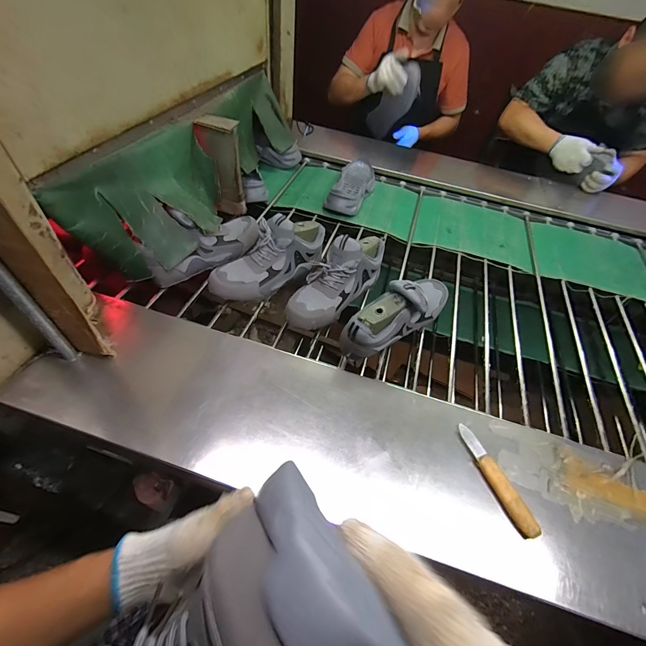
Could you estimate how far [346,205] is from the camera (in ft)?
3.013

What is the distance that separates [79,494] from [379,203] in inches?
53.35

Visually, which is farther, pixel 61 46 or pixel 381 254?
pixel 381 254

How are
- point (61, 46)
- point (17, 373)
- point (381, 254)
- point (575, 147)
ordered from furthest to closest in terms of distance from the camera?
point (575, 147) → point (381, 254) → point (17, 373) → point (61, 46)

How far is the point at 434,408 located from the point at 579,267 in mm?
707

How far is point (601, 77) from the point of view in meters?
1.066

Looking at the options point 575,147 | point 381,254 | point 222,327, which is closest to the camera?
point 381,254

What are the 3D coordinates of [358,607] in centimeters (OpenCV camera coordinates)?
(1.2, 9.3, 10.4)

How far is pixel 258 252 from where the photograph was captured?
0.673 metres

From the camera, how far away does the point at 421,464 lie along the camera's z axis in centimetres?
48.7

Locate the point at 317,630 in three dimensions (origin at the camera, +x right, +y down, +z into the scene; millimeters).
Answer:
(-2, 96, 100)

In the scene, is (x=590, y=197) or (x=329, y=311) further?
(x=590, y=197)

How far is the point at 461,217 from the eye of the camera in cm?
99.7

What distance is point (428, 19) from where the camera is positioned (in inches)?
44.03

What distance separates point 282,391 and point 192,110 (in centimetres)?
66.6

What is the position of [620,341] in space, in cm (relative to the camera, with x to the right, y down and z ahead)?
(73.3, 4.5, 79.3)

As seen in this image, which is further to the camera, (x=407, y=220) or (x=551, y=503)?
(x=407, y=220)

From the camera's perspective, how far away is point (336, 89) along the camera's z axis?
1.328m

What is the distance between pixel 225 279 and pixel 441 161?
121.5 cm

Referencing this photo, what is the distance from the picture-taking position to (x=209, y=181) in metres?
0.798

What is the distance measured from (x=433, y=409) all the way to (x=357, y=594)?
473 millimetres

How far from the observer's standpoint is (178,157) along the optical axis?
0.703 metres

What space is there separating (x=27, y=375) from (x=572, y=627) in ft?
4.614
